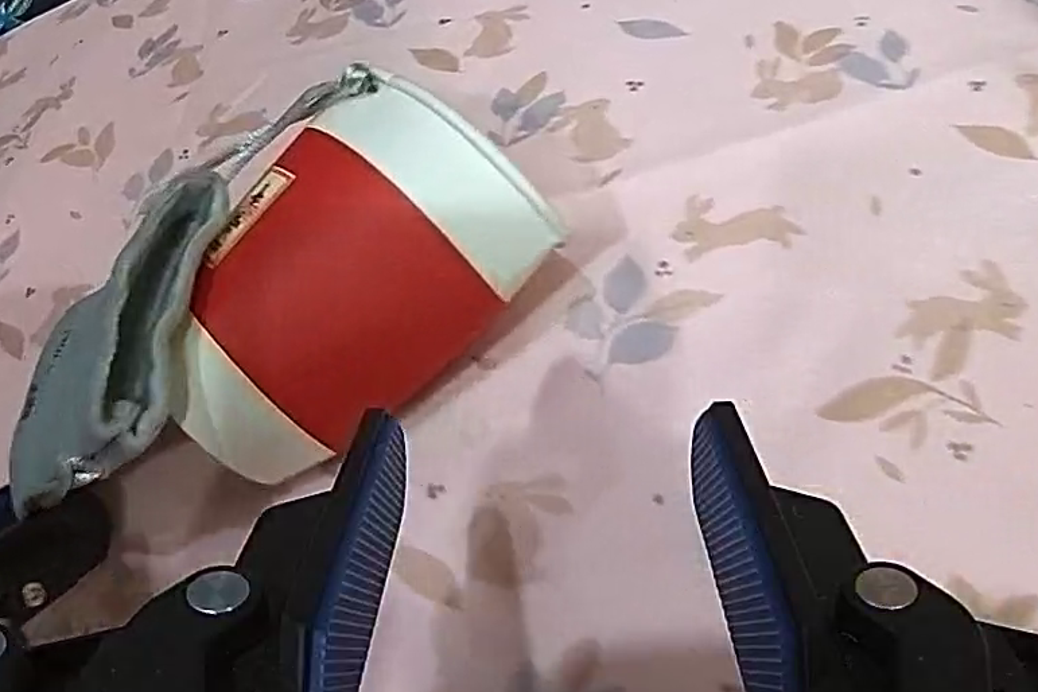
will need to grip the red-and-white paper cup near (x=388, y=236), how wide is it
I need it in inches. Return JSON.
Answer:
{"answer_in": 2.3}
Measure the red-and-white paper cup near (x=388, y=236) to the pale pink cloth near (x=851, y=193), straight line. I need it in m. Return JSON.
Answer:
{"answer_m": 0.107}
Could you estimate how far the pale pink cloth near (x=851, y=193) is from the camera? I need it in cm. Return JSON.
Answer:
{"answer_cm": 18.9}
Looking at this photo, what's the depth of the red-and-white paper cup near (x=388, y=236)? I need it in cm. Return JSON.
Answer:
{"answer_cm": 16.4}
